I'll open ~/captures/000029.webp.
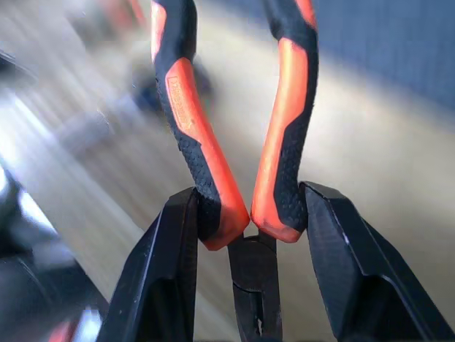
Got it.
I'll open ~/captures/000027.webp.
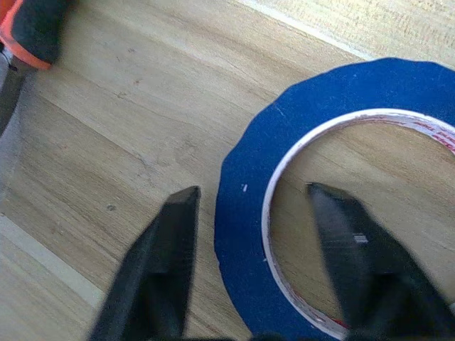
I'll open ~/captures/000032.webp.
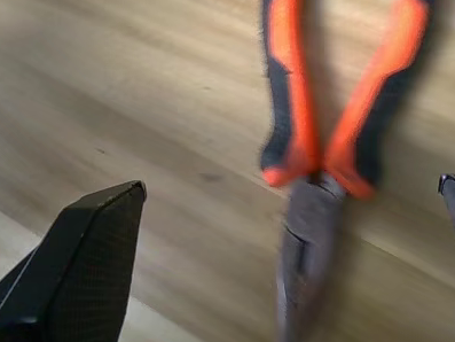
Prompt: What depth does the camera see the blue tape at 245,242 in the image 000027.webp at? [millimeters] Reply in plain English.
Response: The depth of the blue tape at 245,242 in the image 000027.webp is 101 mm.

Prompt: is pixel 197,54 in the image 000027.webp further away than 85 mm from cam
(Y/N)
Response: Y

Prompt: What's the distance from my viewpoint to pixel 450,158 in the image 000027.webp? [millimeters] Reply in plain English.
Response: Pixel 450,158 in the image 000027.webp has a depth from the camera of 98 mm.

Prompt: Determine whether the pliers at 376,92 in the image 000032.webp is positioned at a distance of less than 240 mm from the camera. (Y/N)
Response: Y

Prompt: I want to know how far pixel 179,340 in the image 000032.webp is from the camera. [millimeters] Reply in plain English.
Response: As far as I can tell, pixel 179,340 in the image 000032.webp is 160 mm from the camera.

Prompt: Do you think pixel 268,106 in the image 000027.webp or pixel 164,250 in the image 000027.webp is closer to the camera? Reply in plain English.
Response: Checking pixel 268,106 in the image 000027.webp against pixel 164,250 in the image 000027.webp, the one with less depth is pixel 164,250 in the image 000027.webp.

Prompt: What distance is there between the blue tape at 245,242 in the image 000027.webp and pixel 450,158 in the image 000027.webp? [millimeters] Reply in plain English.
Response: The estimated distance from pixel 450,158 in the image 000027.webp to the blue tape at 245,242 in the image 000027.webp is 79 mm.

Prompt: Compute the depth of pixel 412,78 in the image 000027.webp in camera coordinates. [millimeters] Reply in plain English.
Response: The camera sees pixel 412,78 in the image 000027.webp at a depth of 95 mm.

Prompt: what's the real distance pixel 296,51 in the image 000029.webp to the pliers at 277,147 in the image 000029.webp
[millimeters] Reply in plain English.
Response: Straight-line distance, pixel 296,51 in the image 000029.webp to the pliers at 277,147 in the image 000029.webp: 30 mm.

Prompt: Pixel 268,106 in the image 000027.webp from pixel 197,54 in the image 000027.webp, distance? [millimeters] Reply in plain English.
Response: The distance of pixel 268,106 in the image 000027.webp from pixel 197,54 in the image 000027.webp is about 39 mm.

